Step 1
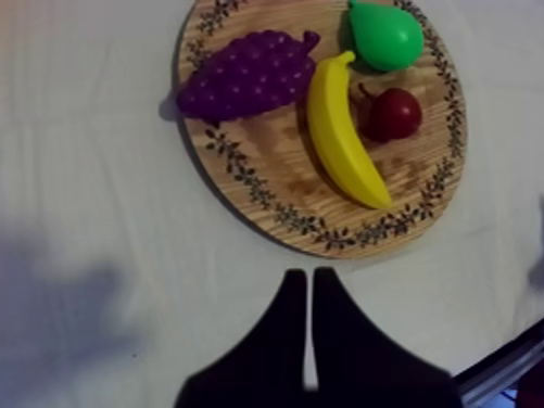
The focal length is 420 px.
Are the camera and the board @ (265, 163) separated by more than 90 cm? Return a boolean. False
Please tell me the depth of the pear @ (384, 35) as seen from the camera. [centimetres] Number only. 38.1
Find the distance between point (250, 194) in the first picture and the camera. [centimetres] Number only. 35.9
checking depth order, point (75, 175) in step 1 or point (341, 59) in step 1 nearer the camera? point (75, 175) in step 1
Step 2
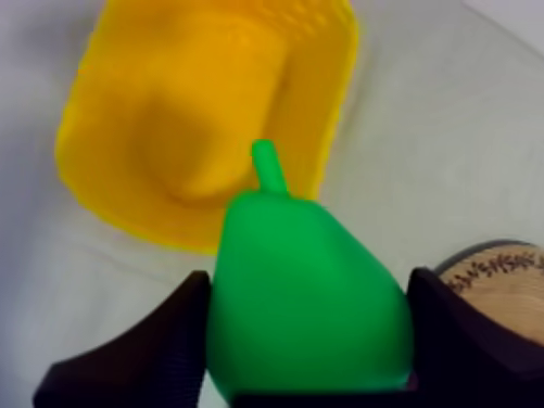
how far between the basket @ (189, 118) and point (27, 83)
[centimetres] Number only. 18.1
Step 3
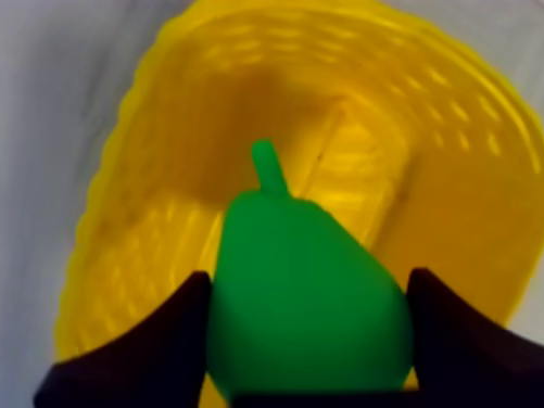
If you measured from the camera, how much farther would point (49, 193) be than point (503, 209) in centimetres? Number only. 8.0
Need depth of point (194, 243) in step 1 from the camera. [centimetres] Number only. 34.4
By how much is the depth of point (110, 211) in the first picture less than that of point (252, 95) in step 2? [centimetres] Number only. 6.8
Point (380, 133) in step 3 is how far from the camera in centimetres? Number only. 24.4
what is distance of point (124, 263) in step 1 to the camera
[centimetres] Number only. 32.1
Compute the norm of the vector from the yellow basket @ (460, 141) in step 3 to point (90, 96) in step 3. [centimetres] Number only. 22.3
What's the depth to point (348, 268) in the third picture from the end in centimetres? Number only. 39.0
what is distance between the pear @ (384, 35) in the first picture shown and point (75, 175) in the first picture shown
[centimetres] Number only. 31.3
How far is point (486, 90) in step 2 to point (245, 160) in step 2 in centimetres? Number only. 27.4
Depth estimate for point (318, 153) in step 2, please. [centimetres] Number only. 28.8
